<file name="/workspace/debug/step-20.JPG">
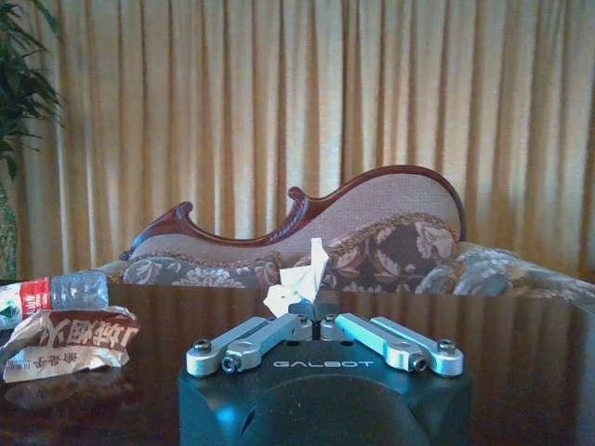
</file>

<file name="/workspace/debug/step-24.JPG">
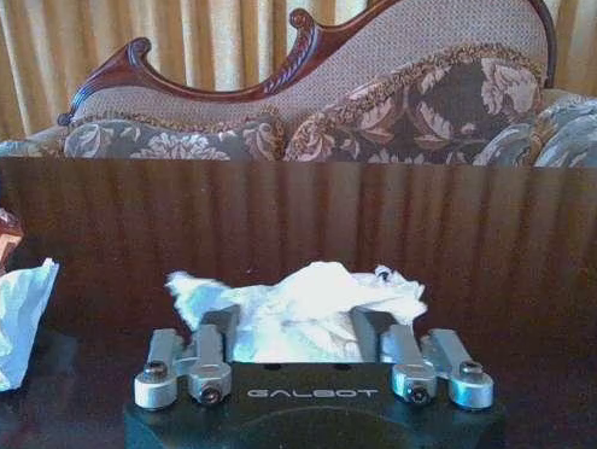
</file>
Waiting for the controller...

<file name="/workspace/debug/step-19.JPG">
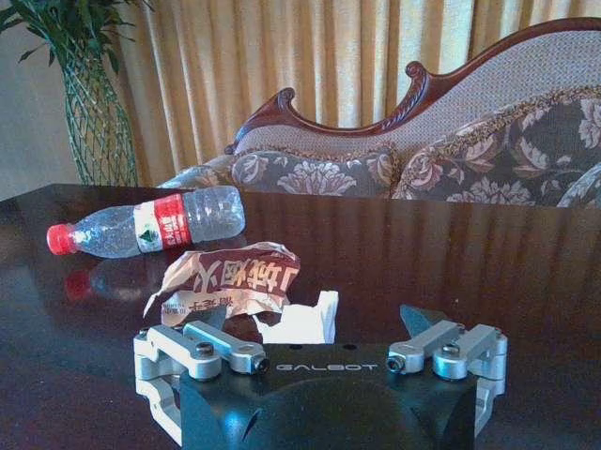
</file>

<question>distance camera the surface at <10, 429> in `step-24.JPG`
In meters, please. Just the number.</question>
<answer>0.18</answer>
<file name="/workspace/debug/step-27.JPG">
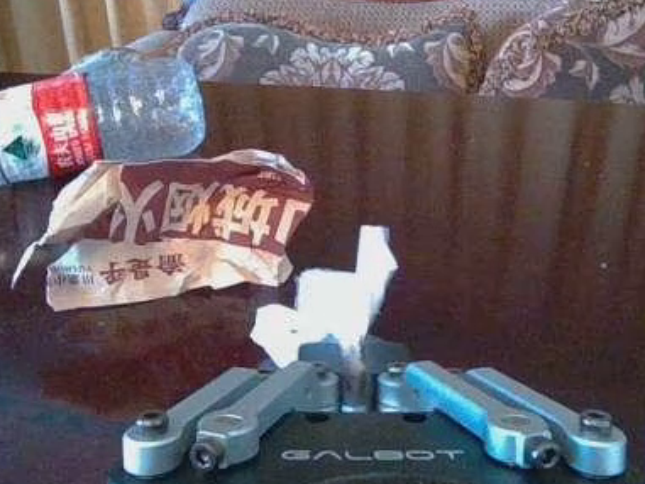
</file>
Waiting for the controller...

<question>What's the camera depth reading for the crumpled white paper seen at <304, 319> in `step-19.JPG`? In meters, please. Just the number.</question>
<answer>0.24</answer>
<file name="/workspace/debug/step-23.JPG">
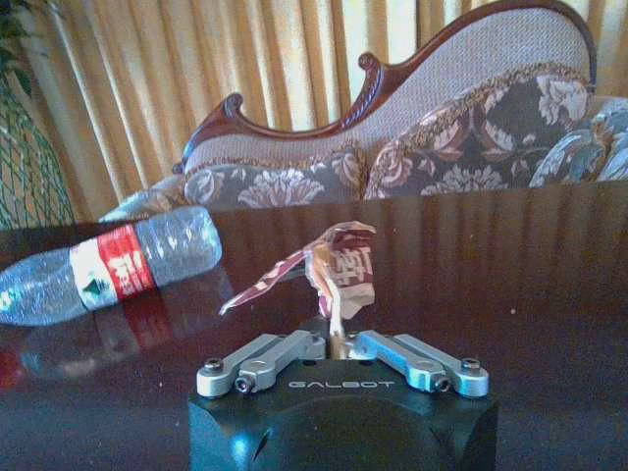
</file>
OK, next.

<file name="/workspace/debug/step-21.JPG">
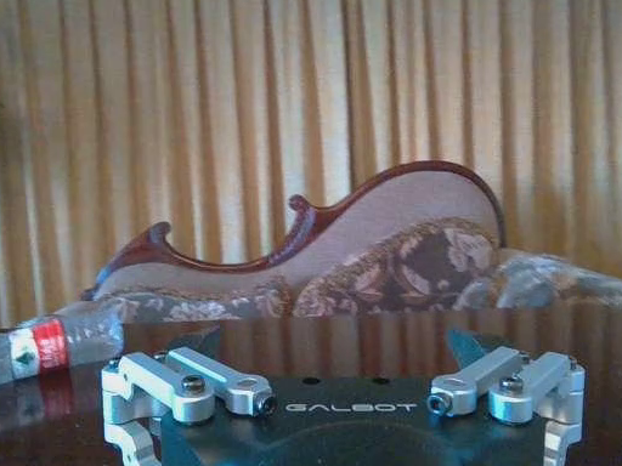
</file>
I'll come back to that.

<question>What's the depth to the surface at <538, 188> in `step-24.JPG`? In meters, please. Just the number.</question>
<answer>0.42</answer>
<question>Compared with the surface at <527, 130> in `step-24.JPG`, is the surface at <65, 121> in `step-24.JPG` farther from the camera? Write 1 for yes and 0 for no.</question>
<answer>1</answer>
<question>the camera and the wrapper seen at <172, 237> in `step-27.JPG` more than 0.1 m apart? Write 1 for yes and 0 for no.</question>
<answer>1</answer>
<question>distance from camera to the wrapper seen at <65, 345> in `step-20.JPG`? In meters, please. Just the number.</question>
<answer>0.34</answer>
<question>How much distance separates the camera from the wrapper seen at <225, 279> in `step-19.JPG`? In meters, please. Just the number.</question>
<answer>0.29</answer>
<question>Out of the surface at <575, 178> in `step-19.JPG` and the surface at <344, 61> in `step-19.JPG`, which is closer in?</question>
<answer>surface at <575, 178> in `step-19.JPG`</answer>
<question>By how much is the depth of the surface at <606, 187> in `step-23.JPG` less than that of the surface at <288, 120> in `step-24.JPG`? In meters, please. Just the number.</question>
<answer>1.11</answer>
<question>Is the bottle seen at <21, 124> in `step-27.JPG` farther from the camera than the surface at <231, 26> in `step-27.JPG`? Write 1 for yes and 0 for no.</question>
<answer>0</answer>
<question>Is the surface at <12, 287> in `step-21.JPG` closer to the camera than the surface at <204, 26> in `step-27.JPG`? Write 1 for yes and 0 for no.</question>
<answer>0</answer>
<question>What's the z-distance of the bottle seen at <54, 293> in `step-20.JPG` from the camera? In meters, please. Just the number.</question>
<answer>0.45</answer>
